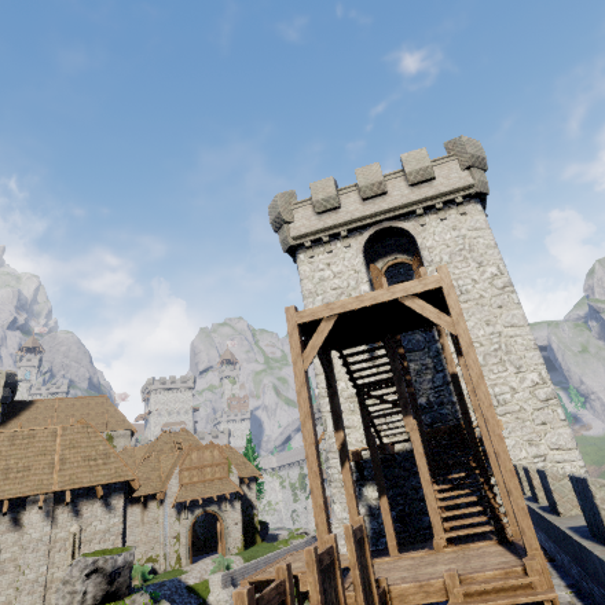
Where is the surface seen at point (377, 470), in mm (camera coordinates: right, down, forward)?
(2443, 5231, 14503)

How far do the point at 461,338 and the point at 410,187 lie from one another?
14.1 meters

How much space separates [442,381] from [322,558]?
14544mm

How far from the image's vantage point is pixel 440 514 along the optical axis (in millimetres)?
12116

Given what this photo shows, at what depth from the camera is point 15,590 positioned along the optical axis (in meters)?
20.6

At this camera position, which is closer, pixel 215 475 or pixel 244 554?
pixel 244 554

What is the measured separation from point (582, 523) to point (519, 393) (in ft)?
31.5

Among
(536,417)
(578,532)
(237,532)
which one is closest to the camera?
(578,532)

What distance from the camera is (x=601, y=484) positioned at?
22.8 ft

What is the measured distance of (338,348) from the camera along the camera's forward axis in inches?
545

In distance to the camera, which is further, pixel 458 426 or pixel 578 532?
pixel 458 426

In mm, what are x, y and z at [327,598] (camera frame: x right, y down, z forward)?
(345, 3592, 5840)

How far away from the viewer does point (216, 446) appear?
1734 inches

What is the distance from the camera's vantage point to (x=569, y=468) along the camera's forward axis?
16850mm

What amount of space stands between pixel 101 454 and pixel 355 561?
2033 cm

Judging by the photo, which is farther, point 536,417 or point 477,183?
point 477,183

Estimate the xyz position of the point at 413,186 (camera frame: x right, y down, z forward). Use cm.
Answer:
(577, -607, 2187)

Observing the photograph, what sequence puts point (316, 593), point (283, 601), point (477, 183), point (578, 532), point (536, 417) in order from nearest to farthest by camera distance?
point (283, 601), point (316, 593), point (578, 532), point (536, 417), point (477, 183)

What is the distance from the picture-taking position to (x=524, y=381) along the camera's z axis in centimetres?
1816

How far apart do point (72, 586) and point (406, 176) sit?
74.0 feet

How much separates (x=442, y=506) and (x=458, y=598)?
5.74m

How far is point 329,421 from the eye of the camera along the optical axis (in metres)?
20.2

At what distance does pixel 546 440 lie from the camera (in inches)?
683
